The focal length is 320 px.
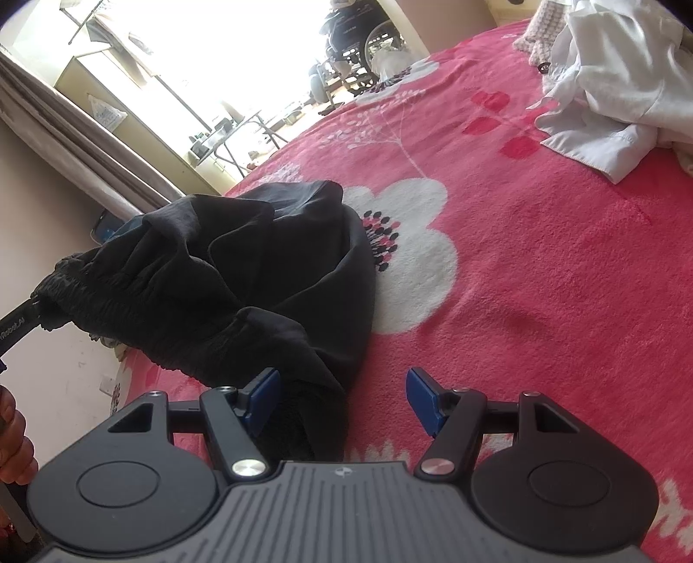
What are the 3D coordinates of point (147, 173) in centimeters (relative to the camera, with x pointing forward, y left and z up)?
(131.7, 100.4, 62.8)

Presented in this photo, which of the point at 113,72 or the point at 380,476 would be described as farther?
the point at 113,72

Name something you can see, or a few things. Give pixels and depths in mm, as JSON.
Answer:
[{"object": "blanket", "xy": [542, 282], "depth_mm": 186}]

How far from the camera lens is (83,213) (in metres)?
1.22

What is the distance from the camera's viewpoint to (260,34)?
6.690ft

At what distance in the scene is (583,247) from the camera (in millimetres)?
177

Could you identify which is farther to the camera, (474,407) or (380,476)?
(474,407)

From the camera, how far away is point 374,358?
9.02 inches

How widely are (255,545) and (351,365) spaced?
0.582ft

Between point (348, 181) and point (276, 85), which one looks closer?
point (348, 181)

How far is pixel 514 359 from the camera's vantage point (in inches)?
6.76

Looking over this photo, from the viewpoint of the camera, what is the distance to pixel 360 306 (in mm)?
227

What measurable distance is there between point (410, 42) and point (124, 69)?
1.84 metres

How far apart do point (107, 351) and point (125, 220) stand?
2.007ft

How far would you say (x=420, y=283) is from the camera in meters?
0.25

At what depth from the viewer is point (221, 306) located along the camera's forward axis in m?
0.17

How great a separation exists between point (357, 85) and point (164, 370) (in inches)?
80.09

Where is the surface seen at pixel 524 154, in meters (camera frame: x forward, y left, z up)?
(0.258, -0.175, 0.140)
